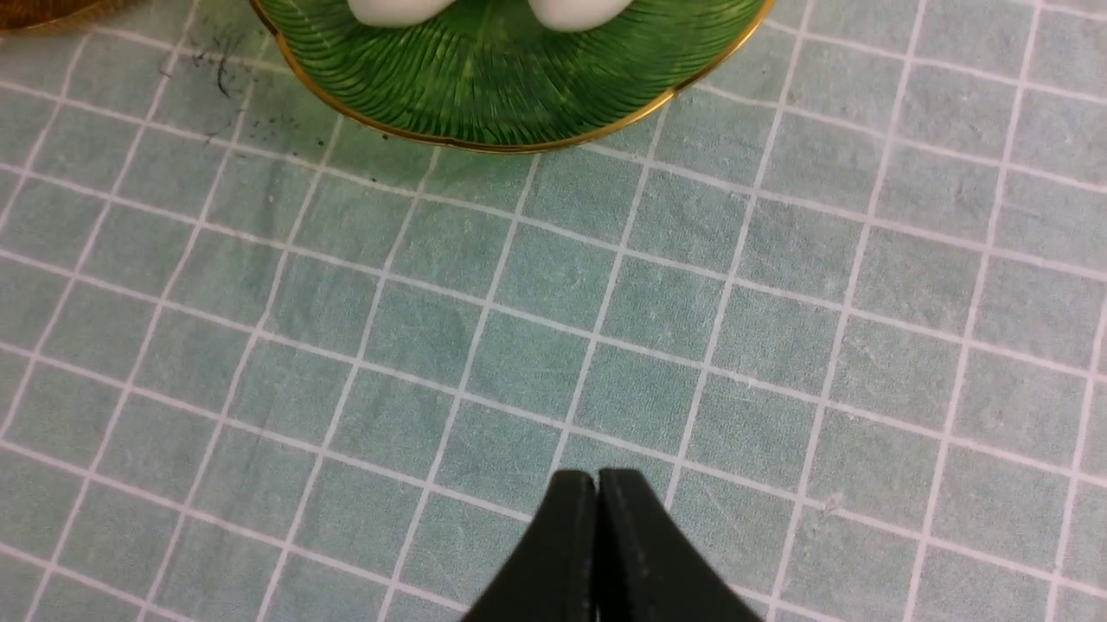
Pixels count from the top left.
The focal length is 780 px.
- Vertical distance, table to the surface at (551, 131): 0.8 inches
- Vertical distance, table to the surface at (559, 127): 0.8 inches
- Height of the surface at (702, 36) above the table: 0.6 inches
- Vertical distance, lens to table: 12.8 inches
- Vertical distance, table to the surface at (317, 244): 0.0 inches
